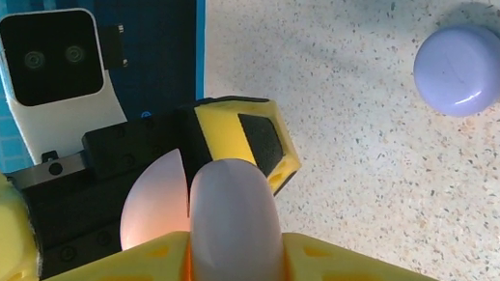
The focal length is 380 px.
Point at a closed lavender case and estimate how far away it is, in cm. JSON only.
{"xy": [462, 69], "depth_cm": 19.0}
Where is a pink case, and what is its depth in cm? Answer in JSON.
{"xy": [159, 208], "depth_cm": 14.3}
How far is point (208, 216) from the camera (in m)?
0.084
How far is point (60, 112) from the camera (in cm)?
17.8
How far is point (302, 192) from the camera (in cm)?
38.4
